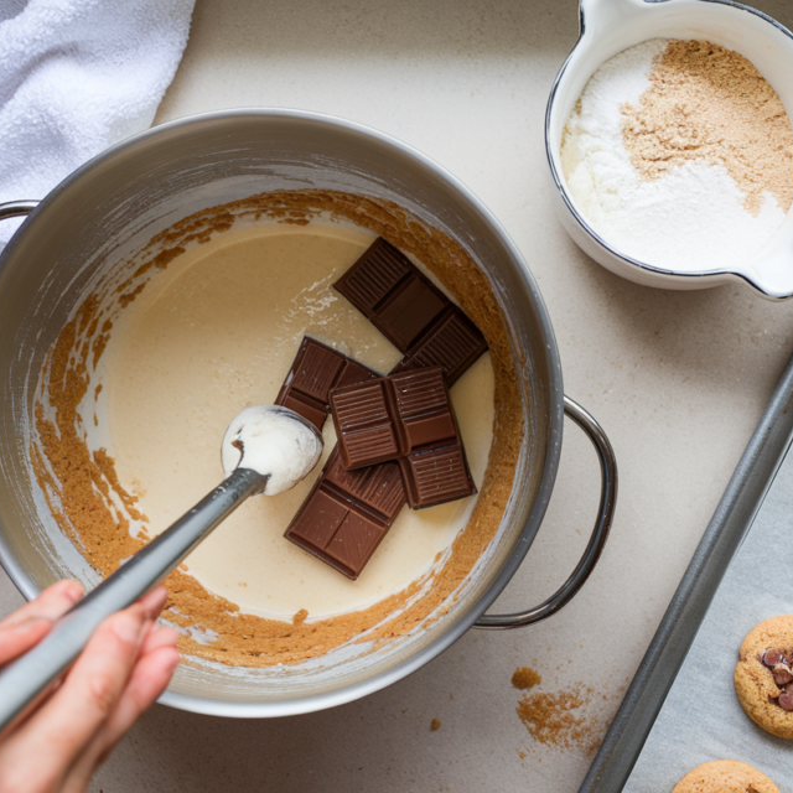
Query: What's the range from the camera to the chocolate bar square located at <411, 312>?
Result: 18.6 inches
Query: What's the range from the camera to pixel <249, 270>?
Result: 19.2 inches
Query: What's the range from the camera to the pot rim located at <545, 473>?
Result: 14.5 inches
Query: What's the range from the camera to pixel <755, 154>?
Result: 18.3 inches
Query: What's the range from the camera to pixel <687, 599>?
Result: 18.5 inches
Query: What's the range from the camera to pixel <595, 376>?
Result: 19.2 inches
